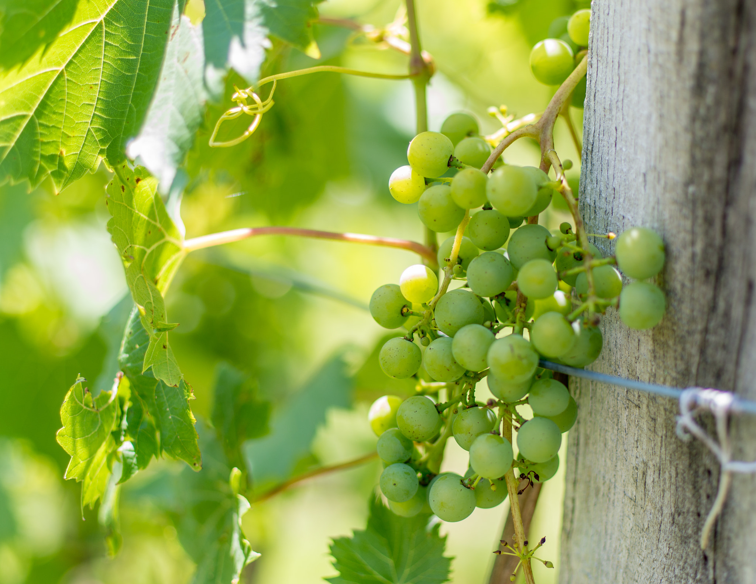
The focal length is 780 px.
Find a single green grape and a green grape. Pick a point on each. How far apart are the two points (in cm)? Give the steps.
Single green grape: pixel (639, 253), depth ≈ 18.6 cm
Green grape: pixel (512, 190), depth ≈ 19.6 cm
Gap across the image ≈ 3.3 cm
Depth gap = 19.6 - 18.6 = 1.0 cm
Distance = sqrt(gap across the image^2 + depth gap^2) = sqrt(3.3^2 + 1.0^2) = 3.4 cm
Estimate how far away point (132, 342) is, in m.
0.275
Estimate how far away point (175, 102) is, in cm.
27.5
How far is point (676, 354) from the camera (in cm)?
19.2
